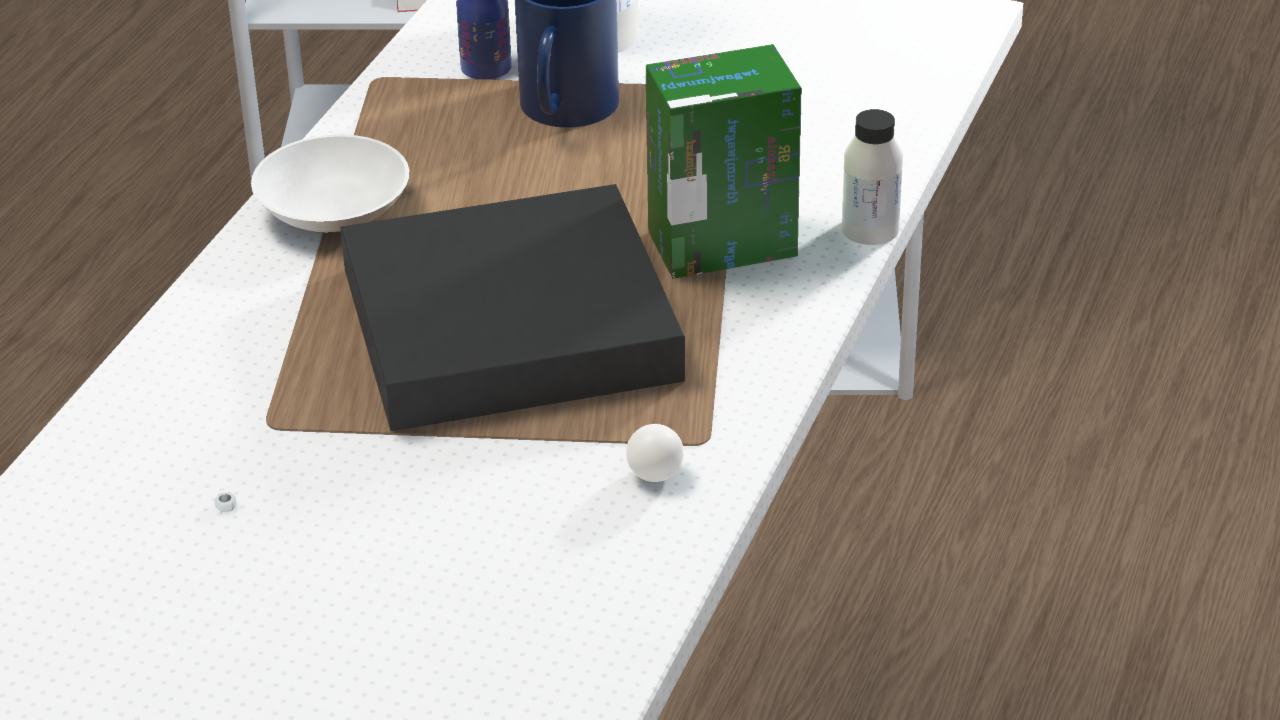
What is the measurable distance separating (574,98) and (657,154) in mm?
207

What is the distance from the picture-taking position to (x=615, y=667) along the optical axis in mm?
1644

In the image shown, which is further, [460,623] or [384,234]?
[384,234]

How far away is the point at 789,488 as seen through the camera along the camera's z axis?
3224mm

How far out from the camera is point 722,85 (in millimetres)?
1908

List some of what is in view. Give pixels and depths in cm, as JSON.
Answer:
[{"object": "nut", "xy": [225, 501], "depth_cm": 178.0}, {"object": "mug", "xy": [567, 60], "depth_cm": 211.2}]

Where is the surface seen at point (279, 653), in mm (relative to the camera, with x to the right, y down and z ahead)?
(-231, 188, 1660)

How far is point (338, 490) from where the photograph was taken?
1787 millimetres

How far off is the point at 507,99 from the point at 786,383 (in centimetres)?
44.9

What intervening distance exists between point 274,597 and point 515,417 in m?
0.24

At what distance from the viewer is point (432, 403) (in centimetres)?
182.8

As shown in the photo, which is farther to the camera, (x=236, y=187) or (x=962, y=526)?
(x=236, y=187)

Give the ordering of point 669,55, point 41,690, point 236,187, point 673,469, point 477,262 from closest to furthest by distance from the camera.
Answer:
1. point 41,690
2. point 673,469
3. point 477,262
4. point 669,55
5. point 236,187

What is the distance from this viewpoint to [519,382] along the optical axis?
183.6cm

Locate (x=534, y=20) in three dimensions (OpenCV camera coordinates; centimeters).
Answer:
(-8.6, -27.5, 209.8)

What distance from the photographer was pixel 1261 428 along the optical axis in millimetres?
3302

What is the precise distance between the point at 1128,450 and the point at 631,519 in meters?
1.64

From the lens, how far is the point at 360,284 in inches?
75.01
